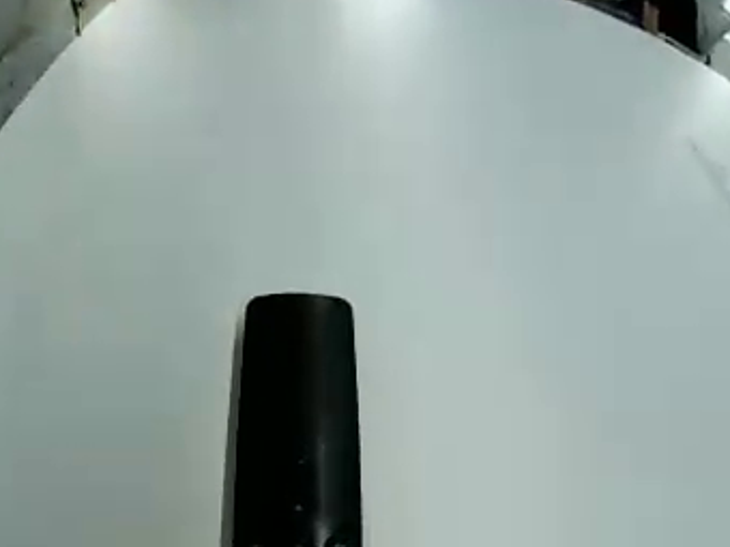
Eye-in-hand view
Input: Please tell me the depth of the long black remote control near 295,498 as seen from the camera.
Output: 10.9 centimetres
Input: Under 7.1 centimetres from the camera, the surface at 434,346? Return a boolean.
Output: false
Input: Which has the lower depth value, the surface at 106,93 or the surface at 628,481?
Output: the surface at 628,481
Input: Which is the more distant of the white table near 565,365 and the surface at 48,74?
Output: the surface at 48,74
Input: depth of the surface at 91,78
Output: 28.5 centimetres
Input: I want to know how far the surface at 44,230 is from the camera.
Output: 18.5 centimetres
